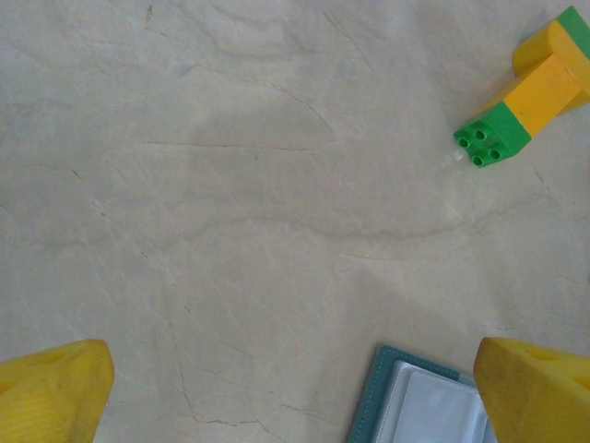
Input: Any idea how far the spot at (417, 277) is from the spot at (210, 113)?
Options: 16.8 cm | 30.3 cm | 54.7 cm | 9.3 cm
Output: 16.8 cm
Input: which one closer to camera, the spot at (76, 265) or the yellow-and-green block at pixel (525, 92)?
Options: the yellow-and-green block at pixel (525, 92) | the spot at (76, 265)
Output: the spot at (76, 265)
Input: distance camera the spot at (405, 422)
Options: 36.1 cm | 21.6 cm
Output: 21.6 cm
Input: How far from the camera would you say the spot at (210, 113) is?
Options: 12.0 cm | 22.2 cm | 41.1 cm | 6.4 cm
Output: 22.2 cm
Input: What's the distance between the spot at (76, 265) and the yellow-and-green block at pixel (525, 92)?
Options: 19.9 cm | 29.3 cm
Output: 29.3 cm
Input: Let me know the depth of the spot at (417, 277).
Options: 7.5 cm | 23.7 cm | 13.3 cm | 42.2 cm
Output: 23.7 cm
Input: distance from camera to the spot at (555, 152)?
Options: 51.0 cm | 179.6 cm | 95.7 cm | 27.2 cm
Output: 27.2 cm
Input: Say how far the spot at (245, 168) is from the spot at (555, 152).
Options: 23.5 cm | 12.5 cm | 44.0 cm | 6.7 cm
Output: 23.5 cm
